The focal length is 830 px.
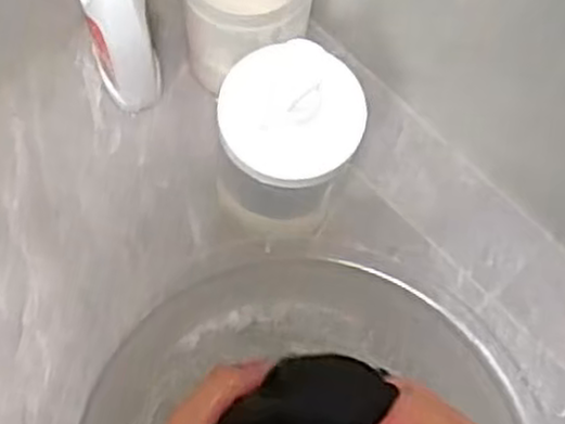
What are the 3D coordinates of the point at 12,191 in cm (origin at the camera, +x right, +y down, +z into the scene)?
(-22.2, -1.6, 66.4)

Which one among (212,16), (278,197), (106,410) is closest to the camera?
(106,410)

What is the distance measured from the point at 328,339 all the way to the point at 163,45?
11.28 inches

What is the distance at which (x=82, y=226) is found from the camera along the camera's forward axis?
664 millimetres

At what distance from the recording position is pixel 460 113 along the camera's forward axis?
0.660 metres

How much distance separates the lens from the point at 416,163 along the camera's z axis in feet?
2.277

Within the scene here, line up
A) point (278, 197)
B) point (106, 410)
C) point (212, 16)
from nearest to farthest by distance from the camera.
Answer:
point (106, 410)
point (212, 16)
point (278, 197)

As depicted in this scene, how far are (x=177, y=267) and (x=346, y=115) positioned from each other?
0.219 m

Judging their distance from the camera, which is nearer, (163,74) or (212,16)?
(212,16)

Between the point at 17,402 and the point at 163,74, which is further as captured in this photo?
the point at 163,74

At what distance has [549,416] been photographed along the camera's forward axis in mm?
650

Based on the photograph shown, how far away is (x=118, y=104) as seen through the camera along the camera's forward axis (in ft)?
2.269

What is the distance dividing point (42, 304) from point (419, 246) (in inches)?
11.78

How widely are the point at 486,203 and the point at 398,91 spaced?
0.113 metres

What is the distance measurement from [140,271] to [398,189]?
218 mm

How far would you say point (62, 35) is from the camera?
0.708m

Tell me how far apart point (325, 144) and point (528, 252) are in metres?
0.240

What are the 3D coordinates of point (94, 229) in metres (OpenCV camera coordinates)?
(-0.152, 0.015, 0.664)

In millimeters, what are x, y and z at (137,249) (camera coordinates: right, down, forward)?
(-117, 31, 663)

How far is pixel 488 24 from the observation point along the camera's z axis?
55.5 cm

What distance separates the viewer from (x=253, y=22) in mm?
592

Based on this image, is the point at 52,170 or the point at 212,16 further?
the point at 52,170

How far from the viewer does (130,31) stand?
1.880 feet
